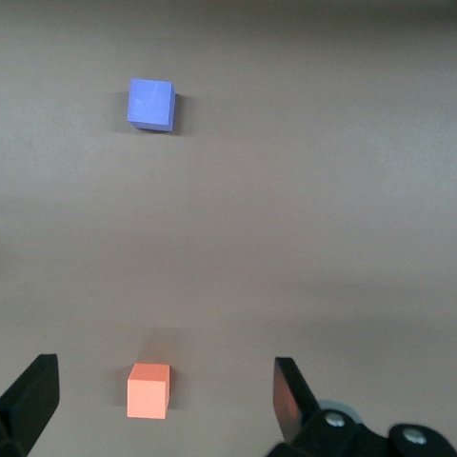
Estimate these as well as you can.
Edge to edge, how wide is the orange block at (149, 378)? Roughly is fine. Around 6 cm.
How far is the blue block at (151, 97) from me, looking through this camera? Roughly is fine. Around 53 cm.
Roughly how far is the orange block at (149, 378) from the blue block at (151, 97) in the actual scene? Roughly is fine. Around 43 cm.
